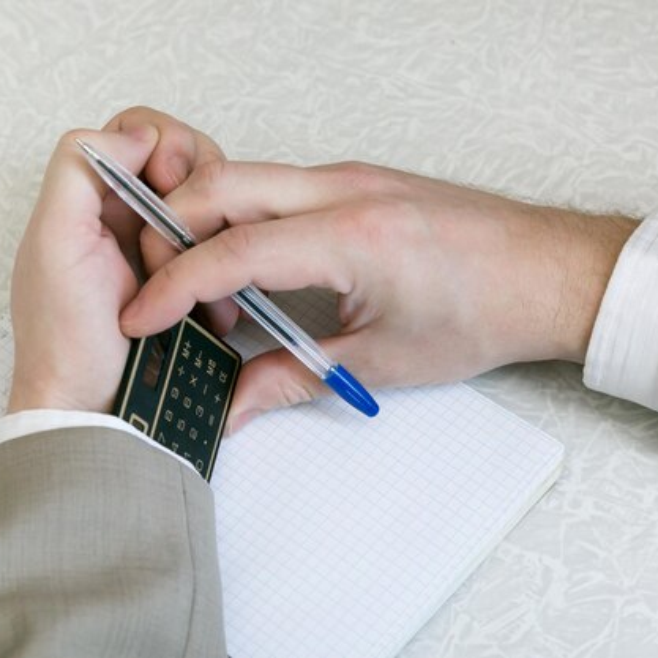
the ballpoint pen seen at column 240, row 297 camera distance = 0.745 meters
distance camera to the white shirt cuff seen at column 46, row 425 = 0.712 meters
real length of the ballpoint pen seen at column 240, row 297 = 0.151 meters
